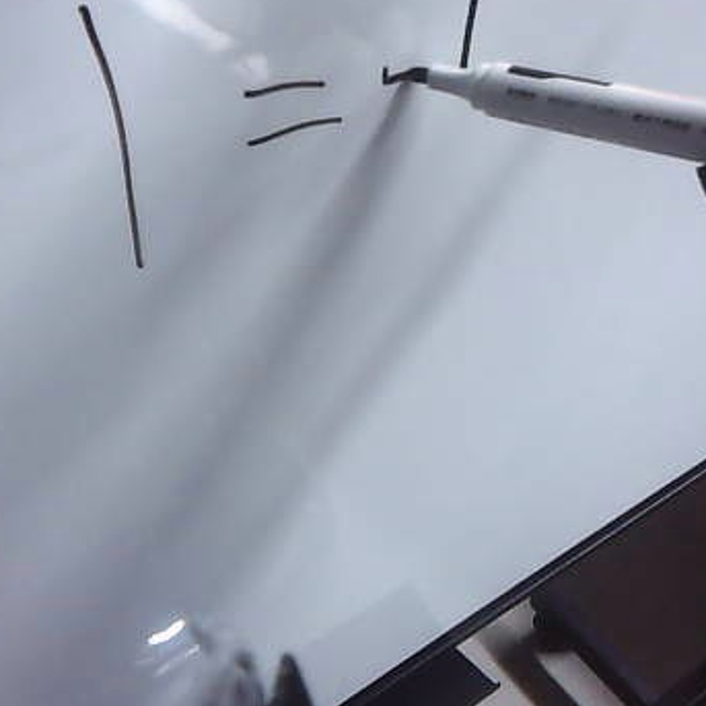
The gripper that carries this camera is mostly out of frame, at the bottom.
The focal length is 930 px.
* **the whiteboard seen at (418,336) left/right of gripper:** Right
* **the whiteboard approach depth from the gripper tips:** 22.9 centimeters
